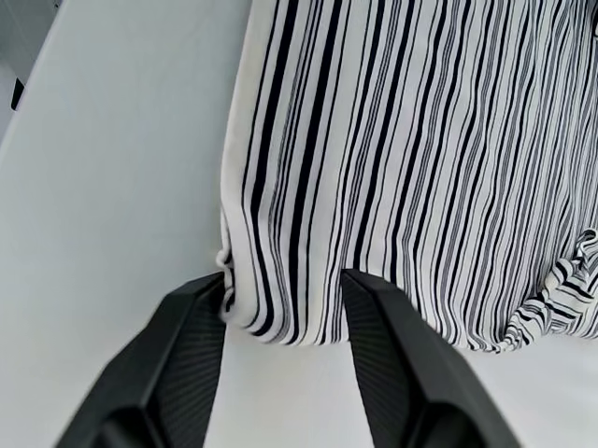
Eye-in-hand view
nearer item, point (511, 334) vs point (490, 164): point (490, 164)
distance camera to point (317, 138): 111 millimetres
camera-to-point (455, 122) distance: 142 millimetres
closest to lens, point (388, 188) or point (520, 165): point (388, 188)
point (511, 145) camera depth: 163 millimetres
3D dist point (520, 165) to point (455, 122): 62 millimetres
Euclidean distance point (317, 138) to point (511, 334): 200 millimetres
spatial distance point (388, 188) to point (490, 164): 70 millimetres
